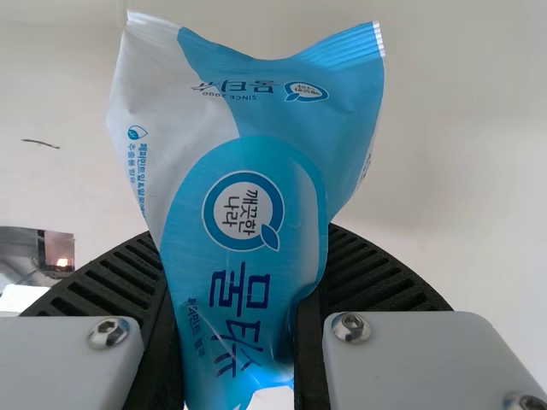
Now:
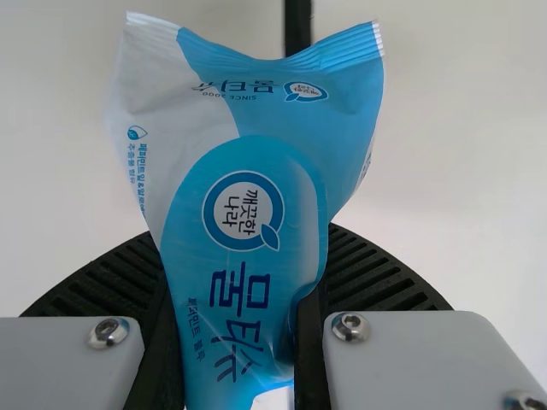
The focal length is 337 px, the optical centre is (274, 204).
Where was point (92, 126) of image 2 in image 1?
[517, 31]
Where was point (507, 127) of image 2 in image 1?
out of view
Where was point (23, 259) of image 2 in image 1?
[402, 180]
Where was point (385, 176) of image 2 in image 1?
out of view
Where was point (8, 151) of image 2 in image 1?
[410, 54]
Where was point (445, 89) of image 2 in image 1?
out of view
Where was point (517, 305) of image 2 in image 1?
out of view
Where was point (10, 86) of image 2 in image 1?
out of view
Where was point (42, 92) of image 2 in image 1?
out of view
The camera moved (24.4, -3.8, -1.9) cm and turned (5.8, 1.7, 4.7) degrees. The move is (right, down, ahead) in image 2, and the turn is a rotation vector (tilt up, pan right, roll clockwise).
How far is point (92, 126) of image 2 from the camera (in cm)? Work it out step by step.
In image 1: (517, 31)
Lens distortion: small
With the camera's turn undone = (517, 31) rotated by (-5.8, -1.7, -4.7) degrees = (479, 58)
Disparity in x = 479 − 92 = 387 px
Pixels from centre = 479 − 274 = 205 px
Depth = (focal length × move right − pixels from centre × move ahead) / disparity = (337 × 24.4 − 205 × (-1.9)) / 387 = (8222.8 − (-389.5)) / 387 = 8612.3 / 387 = 22.3 cm
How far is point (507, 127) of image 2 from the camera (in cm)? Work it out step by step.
In image 1: out of view, so can't triangulate
Depth by eye ≈ 22.0 cm
